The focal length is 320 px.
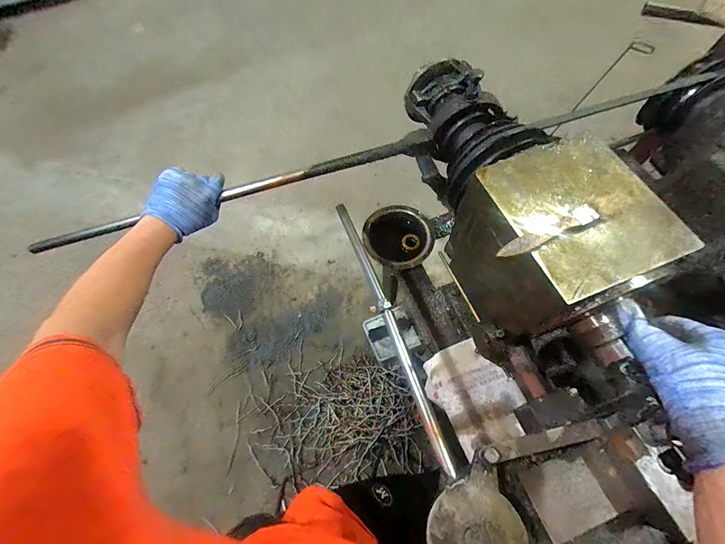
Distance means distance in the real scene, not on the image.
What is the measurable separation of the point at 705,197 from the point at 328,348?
3.710 feet

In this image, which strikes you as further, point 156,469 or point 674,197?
point 156,469

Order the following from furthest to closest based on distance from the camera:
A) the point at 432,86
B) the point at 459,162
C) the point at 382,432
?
1. the point at 382,432
2. the point at 432,86
3. the point at 459,162

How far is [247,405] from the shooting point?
1230mm

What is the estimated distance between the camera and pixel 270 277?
57.49 inches

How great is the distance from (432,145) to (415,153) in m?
0.028

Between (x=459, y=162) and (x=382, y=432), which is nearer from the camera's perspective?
(x=459, y=162)

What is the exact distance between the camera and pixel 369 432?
113.3 cm

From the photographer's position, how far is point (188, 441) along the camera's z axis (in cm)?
119.1

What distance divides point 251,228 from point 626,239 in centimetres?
146.1

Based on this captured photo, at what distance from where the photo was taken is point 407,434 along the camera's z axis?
114.9 cm

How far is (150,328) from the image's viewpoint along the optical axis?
1322 millimetres

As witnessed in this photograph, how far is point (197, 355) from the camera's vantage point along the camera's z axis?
131.2cm

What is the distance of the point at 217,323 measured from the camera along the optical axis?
136.3 centimetres

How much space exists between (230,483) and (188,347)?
0.535 metres

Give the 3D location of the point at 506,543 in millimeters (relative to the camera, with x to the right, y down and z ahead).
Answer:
(146, 274, 327)

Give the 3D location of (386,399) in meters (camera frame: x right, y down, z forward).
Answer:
(0.087, 0.460, 1.173)

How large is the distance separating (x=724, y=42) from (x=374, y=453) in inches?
52.31

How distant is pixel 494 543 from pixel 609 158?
428 mm

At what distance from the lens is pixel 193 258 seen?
1394 mm

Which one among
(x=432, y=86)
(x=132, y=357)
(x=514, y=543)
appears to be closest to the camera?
(x=514, y=543)

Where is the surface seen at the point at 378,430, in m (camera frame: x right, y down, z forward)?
(0.057, 0.556, 1.133)
